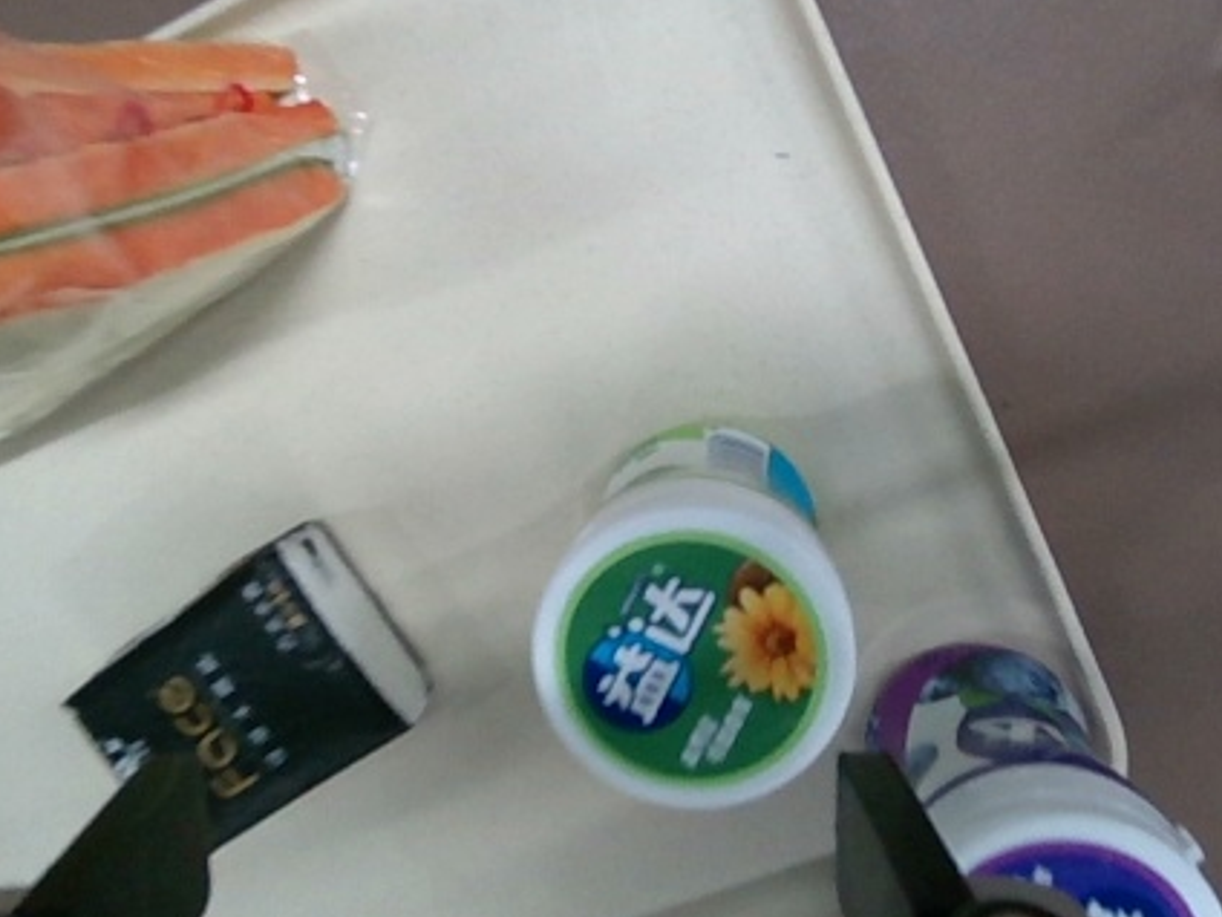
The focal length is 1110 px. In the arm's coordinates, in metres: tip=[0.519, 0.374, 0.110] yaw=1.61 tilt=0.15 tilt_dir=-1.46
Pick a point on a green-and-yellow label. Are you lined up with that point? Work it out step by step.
Green-and-yellow label: at (696, 641)
Going straight down, the gripper lands at: (573, 676)
Offset right in the image ≈ 0.020 m
Offset up in the image ≈ 0.006 m
Image right, in the arm's axes = (cos(yaw), sin(yaw)) = (cos(1.61), sin(1.61)) = (-0.039, 0.999)
Image up, in the arm's axes = (-sin(yaw), cos(yaw)) = (-0.999, -0.039)
Move = offset right · image right + offset up · image up = 0.020 · (-0.039, 0.999) + 0.006 · (-0.999, -0.039) = (-0.007, 0.020) m
Target = tip + move = (0.519, 0.374) + (-0.007, 0.020) = (0.512, 0.394) m
Length of the move = √((-0.007)² + 0.020²) = 0.021 m
Lined up (within 0.02 m)? 0.021 ≥ 0.02, so no
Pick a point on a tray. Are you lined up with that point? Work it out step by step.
Tray: at (531, 185)
Going straight down, the gripper lands at: (573, 676)
Offset right in the image ≈ -0.023 m
Offset up in the image ≈ 0.085 m
Image right, in the arm's axes = (cos(yaw), sin(yaw)) = (cos(1.61), sin(1.61)) = (-0.039, 0.999)
Image up, in the arm's axes = (-sin(yaw), cos(yaw)) = (-0.999, -0.039)
Move = offset right · image right + offset up · image up = -0.023 · (-0.039, 0.999) + 0.085 · (-0.999, -0.039) = (-0.084, -0.026) m
Target = tip + move = (0.519, 0.374) + (-0.084, -0.026) = (0.435, 0.348) m
Length of the move = √((-0.084)² + (-0.026)²) = 0.088 m
Lined up (within 0.02 m)? 0.088 ≥ 0.02, so no
